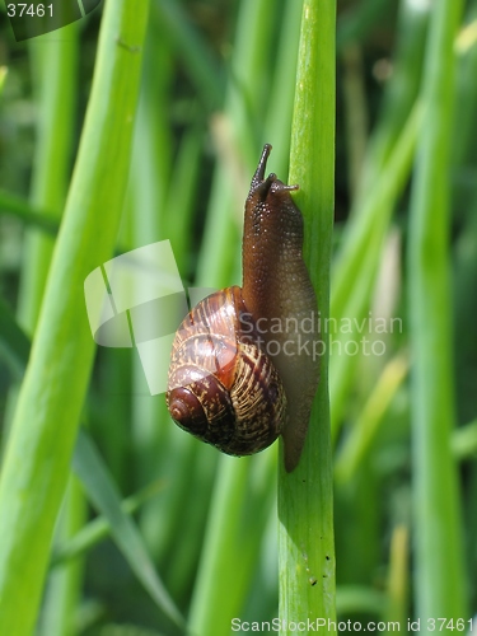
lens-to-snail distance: 146mm
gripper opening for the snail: 17mm
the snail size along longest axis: 39mm
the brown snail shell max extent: 20mm
